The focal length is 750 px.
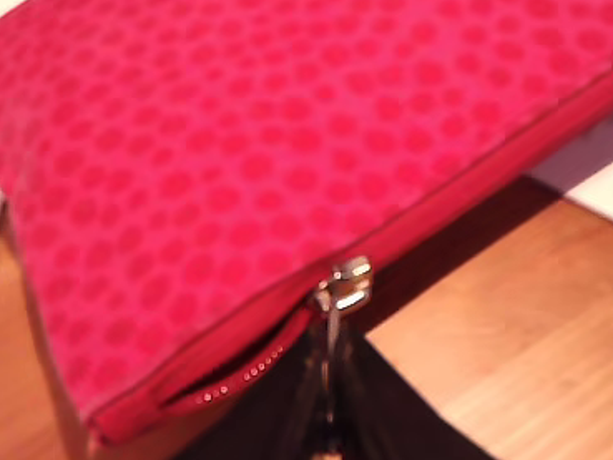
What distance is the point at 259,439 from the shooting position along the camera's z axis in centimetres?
9.4

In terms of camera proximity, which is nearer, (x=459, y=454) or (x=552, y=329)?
(x=459, y=454)

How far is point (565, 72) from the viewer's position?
149 mm

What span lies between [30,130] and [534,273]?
0.132 metres

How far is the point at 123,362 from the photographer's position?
0.130 m

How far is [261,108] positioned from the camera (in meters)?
0.153

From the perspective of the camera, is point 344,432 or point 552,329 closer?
point 344,432

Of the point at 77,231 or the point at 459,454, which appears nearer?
the point at 459,454

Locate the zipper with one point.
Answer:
(261, 364)

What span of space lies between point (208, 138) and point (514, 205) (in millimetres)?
98

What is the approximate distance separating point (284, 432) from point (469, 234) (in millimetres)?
124

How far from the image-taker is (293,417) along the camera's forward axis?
99mm

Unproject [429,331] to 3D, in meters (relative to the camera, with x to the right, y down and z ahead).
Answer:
(0.032, 0.026, 0.196)

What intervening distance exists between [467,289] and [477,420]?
0.033 metres

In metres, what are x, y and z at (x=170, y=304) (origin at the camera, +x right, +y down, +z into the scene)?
(-0.024, 0.013, 0.134)

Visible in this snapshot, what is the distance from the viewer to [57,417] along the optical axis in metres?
0.189

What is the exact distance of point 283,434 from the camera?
0.311 ft

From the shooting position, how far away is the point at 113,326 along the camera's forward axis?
0.443 ft
